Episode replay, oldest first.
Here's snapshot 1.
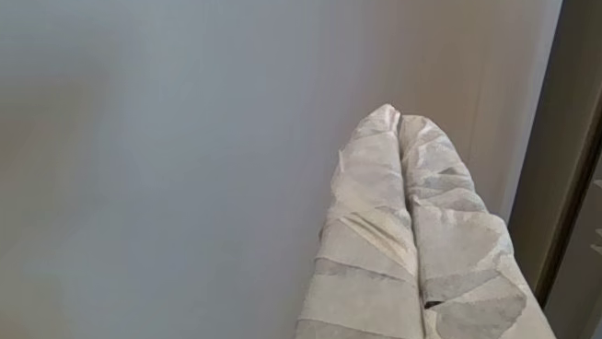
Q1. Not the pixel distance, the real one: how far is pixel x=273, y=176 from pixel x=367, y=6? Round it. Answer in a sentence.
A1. That's roughly 9 cm.

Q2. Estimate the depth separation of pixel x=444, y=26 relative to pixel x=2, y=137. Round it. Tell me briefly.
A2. Around 10 cm deeper.

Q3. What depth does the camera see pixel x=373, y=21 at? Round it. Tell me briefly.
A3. Close to 28 cm.

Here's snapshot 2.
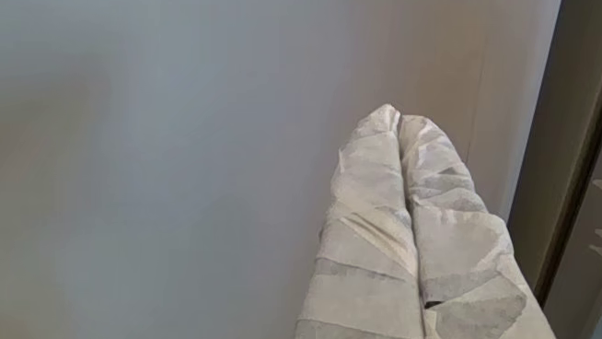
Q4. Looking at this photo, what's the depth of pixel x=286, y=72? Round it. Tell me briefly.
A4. Close to 27 cm.

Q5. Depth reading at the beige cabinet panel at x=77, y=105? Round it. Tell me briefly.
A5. Roughly 22 cm from the viewpoint.

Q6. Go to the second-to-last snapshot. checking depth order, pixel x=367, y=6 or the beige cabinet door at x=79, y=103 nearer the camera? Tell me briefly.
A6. Closer: the beige cabinet door at x=79, y=103

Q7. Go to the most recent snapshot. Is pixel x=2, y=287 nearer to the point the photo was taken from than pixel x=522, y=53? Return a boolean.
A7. true

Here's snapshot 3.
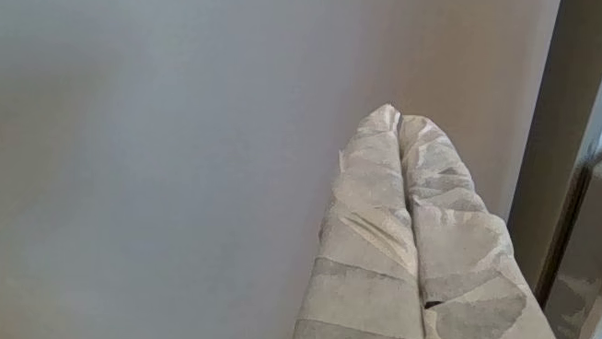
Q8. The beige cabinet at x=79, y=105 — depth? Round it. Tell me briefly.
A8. Looks like 22 cm.

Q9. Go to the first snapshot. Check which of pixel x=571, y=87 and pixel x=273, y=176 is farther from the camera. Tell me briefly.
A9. pixel x=571, y=87

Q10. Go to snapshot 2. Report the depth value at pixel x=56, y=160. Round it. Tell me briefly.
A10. Roughly 23 cm.

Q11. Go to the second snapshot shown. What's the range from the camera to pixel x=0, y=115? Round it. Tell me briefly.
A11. Approximately 21 cm.

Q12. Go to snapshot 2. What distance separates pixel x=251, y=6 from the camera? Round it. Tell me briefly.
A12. Approximately 24 cm.

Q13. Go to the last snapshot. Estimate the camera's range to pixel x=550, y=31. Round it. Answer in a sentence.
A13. The depth is 38 cm.

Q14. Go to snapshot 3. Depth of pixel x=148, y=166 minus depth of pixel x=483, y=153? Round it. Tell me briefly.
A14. Roughly -16 cm.

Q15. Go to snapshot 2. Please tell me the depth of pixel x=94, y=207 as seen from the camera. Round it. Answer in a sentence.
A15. Its depth is about 25 cm.

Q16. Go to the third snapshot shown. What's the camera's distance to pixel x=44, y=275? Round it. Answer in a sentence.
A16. Its depth is about 26 cm.

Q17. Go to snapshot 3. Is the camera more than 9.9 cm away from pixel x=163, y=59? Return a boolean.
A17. true

